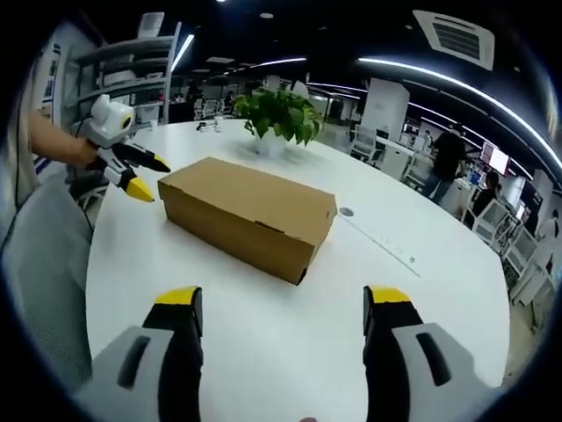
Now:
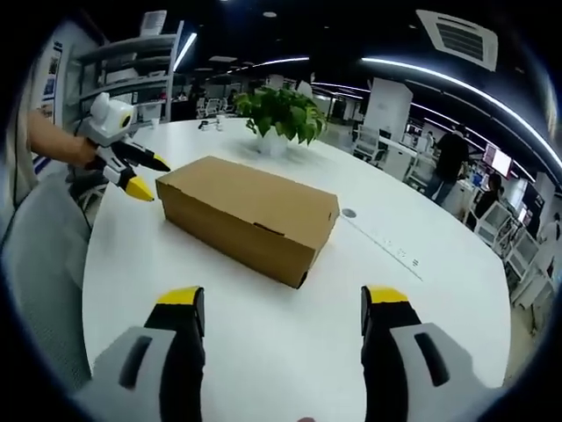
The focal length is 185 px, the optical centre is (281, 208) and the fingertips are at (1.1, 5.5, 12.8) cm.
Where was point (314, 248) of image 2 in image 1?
[313, 244]
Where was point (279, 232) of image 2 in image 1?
[279, 230]
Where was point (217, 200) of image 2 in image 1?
[218, 200]
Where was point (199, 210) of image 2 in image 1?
[201, 210]
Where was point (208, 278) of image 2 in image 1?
[209, 275]
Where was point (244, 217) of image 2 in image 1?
[245, 216]
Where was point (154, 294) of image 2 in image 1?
[154, 293]
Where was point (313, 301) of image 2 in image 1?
[313, 297]
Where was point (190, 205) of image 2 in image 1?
[191, 205]
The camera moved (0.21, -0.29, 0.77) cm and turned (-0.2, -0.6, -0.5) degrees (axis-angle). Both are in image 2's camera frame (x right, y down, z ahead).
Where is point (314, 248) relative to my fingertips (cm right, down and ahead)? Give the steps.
Match in image 1: (313, 244)
Lens distortion: small
Without the rotation = (313, 244) rotated by (0.2, 0.6, 0.5) degrees = (315, 244)
Parallax in y = 244 − 248 = -4 px, too small to triangulate
Depth ≈ 20.0 cm
Right of the camera ≈ 3.6 cm
Down from the camera ≈ 4.5 cm
From the fingertips = (right, down, depth) − fingertips = (3.6, 4.5, 20.0) − (1.1, 5.5, 12.8) = (2.5, -1.0, 7.2) cm
Would closing now pinch that exact spot? no
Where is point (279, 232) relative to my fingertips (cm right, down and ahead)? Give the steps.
Match in image 1: (279, 230)
Lens distortion: small
Without the rotation = (279, 230) rotated by (0.2, 0.6, 0.5) degrees = (281, 229)
Parallax in y = 229 − 232 = -3 px, too small to triangulate
Depth ≈ 21.4 cm
Right of the camera = (x − centre x) × depth / focal length = (279 − 281) × 21.4 / 185 = -0.2 cm
Down from the camera = (y − centre y) × depth / focal length = (232 − 208) × 21.4 / 185 = 2.8 cm
From the fingertips = (right, down, depth) − fingertips = (-0.2, 2.8, 21.4) − (1.1, 5.5, 12.8) = (-1.3, -2.7, 8.6) cm
Would closing now pinch that exact spot? no
